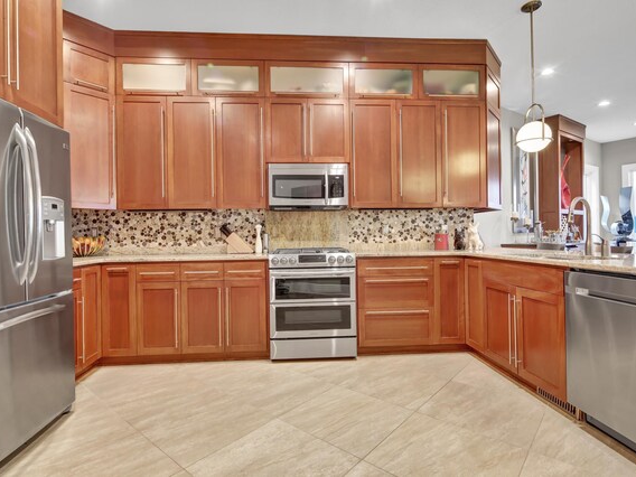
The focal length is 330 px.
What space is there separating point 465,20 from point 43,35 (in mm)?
3164

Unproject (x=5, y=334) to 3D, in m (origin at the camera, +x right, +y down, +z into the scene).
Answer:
(-1.48, 0.45, 1.56)

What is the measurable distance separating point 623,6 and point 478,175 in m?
1.64

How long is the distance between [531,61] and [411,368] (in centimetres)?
334

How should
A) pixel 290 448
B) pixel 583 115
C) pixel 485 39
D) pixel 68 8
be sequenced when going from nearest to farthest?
pixel 290 448 → pixel 68 8 → pixel 485 39 → pixel 583 115

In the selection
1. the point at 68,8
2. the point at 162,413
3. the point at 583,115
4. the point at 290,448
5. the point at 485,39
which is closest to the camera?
the point at 290,448

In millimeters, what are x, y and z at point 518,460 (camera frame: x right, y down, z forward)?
(956, 1058, 1611)

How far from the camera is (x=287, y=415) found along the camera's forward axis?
202 cm

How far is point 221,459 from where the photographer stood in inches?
63.9

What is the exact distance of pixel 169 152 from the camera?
315 centimetres

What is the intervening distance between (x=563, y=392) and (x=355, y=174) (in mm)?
2306

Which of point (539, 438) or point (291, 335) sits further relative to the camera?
point (291, 335)

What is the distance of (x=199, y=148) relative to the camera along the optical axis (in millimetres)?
3176

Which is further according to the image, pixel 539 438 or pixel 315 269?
pixel 315 269

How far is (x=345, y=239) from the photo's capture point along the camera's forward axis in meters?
3.65

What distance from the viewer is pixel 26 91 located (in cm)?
176

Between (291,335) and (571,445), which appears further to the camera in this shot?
(291,335)

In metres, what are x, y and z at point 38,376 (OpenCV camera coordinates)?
(-1.49, 0.73, 1.75)

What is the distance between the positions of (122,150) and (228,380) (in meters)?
2.30

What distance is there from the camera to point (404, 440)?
1769 mm

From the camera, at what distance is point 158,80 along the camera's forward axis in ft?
10.4

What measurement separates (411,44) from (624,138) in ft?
19.4

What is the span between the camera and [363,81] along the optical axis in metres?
3.34
